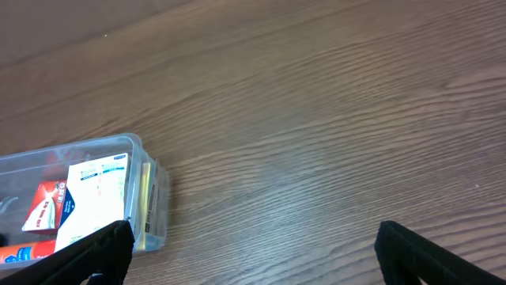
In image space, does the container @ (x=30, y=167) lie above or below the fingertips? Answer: The container @ (x=30, y=167) appears above the fingertips in the shot.
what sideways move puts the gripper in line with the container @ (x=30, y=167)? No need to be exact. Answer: Estimate: 31 cm to the left.
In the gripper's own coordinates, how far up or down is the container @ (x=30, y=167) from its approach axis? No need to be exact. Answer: The gripper should go 11 cm down.
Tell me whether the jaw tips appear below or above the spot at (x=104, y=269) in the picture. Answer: In the picture, the jaw tips are above the spot at (x=104, y=269).
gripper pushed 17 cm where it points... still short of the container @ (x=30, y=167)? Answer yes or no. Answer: yes
